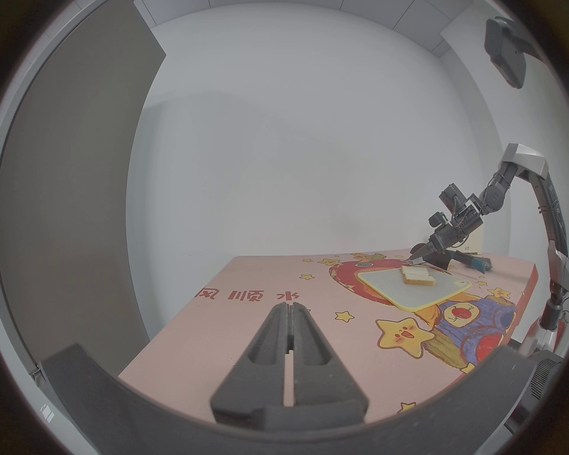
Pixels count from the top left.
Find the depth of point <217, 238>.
59.2 cm
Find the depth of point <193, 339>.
15.1 cm
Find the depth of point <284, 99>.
59.1 cm
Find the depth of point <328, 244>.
63.6 cm
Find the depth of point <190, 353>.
12.6 cm
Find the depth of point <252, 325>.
19.6 cm
